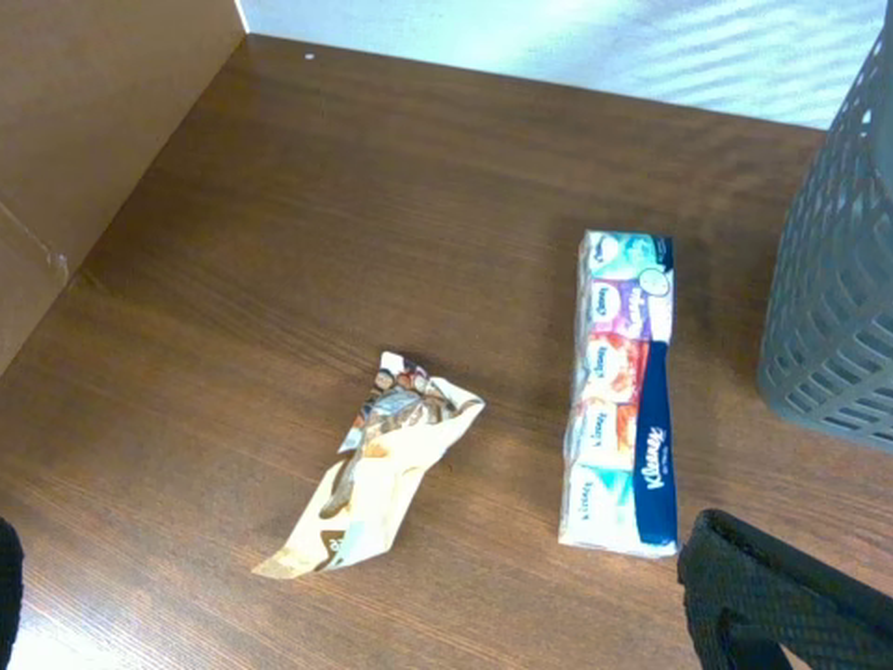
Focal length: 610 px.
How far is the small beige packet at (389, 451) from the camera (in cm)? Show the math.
Actual size ≈ 17.5 cm
Edge pixels: (319, 570), (434, 378)
Apparent size = √((434 - 319)² + (570 - 378)²) = 224 px
Distance from the camera = focal length × actual size / apparent size = 610 × 17.5 / 224 = 47.7 cm
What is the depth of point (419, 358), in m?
0.56
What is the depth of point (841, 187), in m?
0.36
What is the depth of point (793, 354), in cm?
42.5
